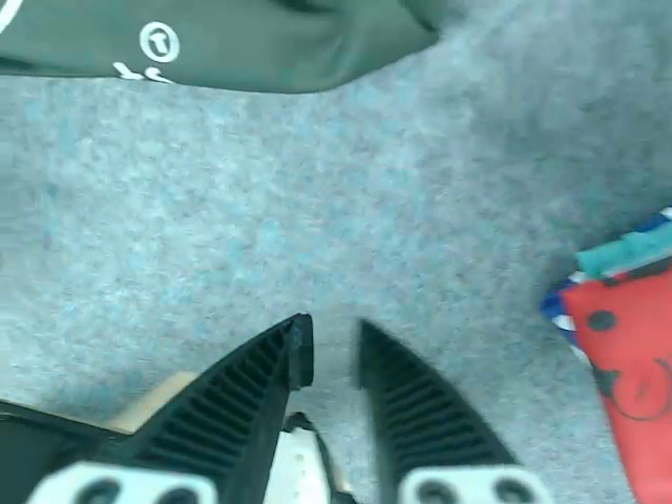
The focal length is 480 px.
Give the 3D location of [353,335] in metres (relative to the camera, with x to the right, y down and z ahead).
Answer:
(0.011, 0.045, 0.243)

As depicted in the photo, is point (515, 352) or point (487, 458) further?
point (515, 352)

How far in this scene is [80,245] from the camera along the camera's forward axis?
227 millimetres

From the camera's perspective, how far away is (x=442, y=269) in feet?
0.747

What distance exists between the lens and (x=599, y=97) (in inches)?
7.74

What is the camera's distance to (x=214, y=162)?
0.210 metres

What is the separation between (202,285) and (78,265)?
2.35 inches

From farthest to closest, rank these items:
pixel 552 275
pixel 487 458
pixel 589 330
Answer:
pixel 552 275, pixel 589 330, pixel 487 458

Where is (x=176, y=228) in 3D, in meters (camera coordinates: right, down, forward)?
(-0.072, -0.009, 0.222)

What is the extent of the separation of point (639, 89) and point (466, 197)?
0.080 meters

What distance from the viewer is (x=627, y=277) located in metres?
0.178

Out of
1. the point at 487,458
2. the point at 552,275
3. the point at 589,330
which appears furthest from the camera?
the point at 552,275

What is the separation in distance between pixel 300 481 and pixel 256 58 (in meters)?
0.216

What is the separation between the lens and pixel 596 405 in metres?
0.258

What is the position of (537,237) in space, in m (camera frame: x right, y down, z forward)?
(0.095, -0.005, 0.221)

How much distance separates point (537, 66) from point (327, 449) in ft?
0.727

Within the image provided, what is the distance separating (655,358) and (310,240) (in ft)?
0.478

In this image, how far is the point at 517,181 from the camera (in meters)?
0.211

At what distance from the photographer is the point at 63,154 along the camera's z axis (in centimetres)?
21.0

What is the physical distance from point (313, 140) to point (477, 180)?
0.074m

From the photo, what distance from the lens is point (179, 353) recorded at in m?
0.250

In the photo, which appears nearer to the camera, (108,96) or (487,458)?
(487,458)
